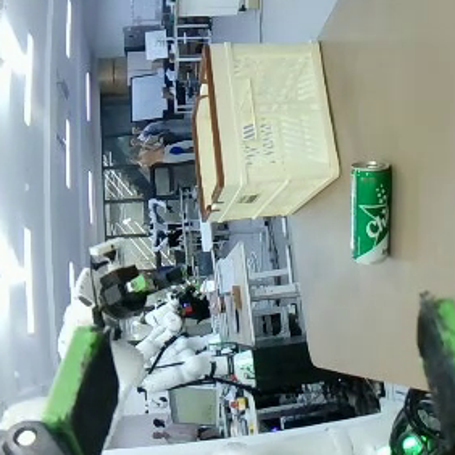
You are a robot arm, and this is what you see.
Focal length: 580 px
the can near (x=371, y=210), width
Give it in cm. I'd say 5.5 cm.
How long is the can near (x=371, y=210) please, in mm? 141 mm or so.
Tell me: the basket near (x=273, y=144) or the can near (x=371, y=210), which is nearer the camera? I'd say the can.
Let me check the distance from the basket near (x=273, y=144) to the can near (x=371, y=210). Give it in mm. Roughly 243 mm.
